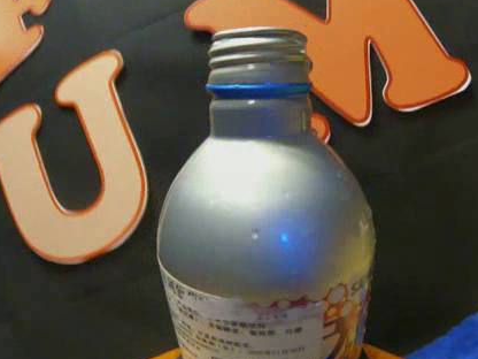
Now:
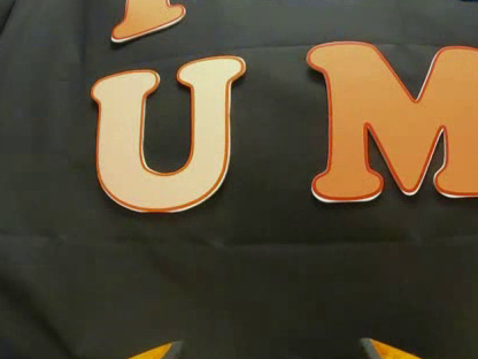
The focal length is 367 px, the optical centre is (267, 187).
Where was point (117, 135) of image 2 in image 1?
[23, 188]
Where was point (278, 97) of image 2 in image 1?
[170, 76]
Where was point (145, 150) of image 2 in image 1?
[56, 193]
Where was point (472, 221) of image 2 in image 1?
[446, 129]
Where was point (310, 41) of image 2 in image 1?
[184, 4]
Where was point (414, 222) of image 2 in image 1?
[382, 154]
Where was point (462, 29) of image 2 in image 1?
out of view
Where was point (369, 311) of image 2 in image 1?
[385, 276]
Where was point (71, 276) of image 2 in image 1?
[49, 353]
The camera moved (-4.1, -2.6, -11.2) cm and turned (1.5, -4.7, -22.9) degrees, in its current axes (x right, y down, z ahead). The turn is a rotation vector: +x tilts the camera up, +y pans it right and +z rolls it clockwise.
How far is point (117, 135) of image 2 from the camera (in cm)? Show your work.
Same point in image 1: (23, 188)
Lens distortion: too large to triangulate
Estimated depth ≈ 62.7 cm
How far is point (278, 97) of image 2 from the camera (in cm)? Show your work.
Same point in image 1: (170, 76)
Lens distortion: too large to triangulate
Estimated depth ≈ 60.5 cm
